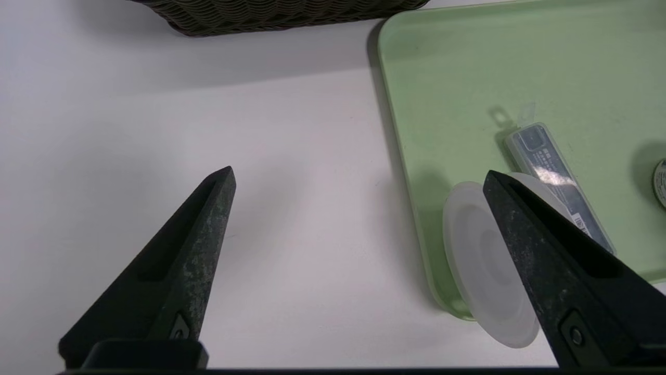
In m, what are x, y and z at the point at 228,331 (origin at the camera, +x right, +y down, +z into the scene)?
(-0.077, 0.105, 0.248)

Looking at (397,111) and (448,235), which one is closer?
(448,235)

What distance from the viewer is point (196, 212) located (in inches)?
3.67

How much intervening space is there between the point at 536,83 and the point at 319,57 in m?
0.20

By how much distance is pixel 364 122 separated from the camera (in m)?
0.29

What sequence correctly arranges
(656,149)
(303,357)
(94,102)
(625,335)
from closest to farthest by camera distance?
(625,335) < (303,357) < (94,102) < (656,149)

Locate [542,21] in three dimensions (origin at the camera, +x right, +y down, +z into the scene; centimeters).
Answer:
(20.5, -16.4, 32.3)

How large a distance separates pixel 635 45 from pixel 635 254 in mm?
204

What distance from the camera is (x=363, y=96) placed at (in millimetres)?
294

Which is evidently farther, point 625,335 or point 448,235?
point 448,235

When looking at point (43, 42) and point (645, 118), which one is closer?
point (43, 42)

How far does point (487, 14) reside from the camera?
1.041ft

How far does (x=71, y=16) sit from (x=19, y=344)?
10.45 inches

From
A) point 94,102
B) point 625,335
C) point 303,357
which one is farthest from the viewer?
point 94,102

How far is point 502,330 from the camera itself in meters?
0.21

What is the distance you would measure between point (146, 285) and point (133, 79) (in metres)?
0.27

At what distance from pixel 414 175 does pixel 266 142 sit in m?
0.13

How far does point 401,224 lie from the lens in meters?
0.27

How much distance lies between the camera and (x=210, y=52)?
0.29m

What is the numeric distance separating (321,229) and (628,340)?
0.710 ft

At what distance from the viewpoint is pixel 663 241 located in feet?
0.94

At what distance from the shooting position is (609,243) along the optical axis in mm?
268

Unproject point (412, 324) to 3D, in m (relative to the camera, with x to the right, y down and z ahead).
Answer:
(0.062, 0.104, 0.258)
